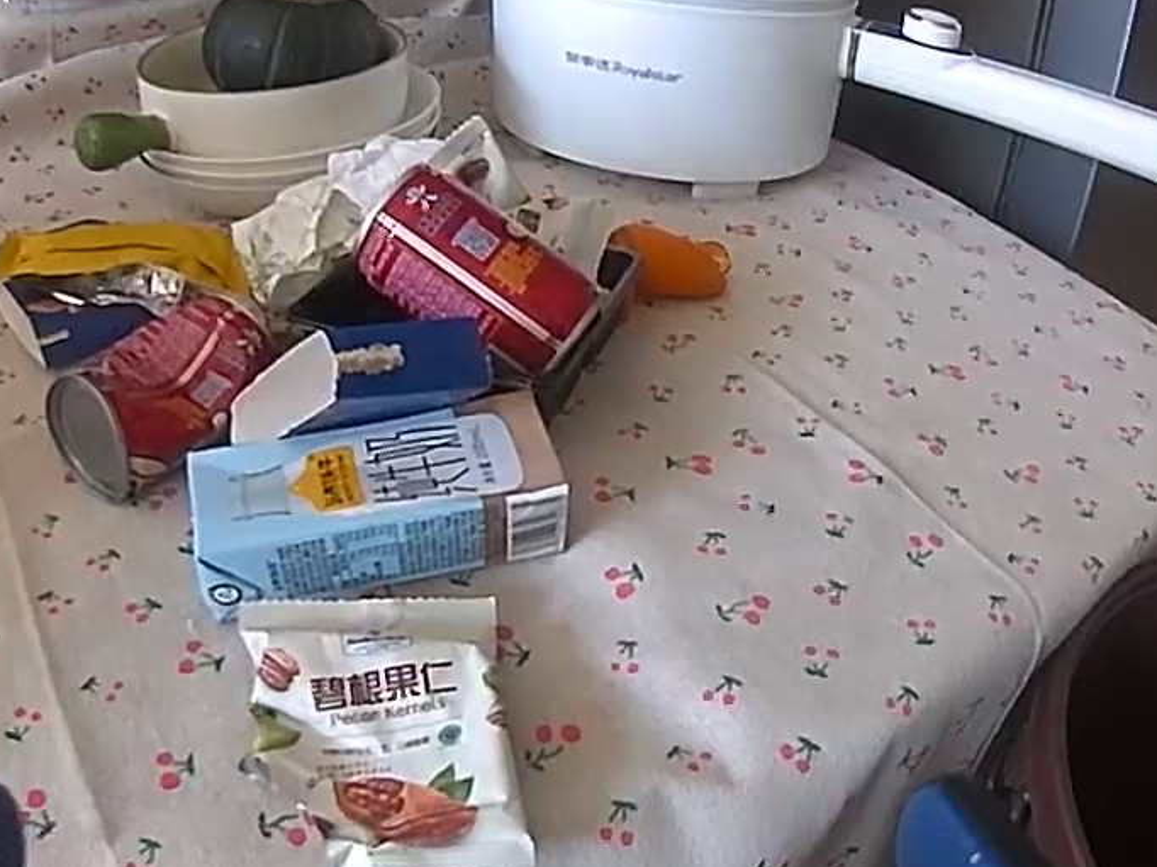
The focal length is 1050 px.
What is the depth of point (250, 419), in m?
0.359
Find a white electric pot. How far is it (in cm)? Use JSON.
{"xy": [676, 2], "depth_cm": 49.1}
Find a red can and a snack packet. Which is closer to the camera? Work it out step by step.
Red can: at (440, 255), depth ~ 36.4 cm
Snack packet: at (375, 699), depth ~ 29.6 cm
Compare the depths: 29.6 < 36.4
Closer to the camera: snack packet
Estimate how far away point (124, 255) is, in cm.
44.1
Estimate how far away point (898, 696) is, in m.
0.293
